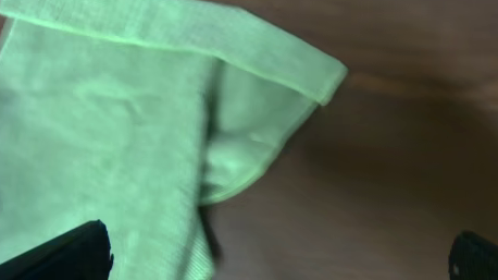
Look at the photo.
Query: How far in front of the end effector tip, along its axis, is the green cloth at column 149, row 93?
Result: Around 197 mm to go.
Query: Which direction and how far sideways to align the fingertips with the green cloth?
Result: Just about 105 mm to the left.
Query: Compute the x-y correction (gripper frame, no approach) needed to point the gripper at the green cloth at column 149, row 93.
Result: It's 105 mm to the left and 23 mm down.
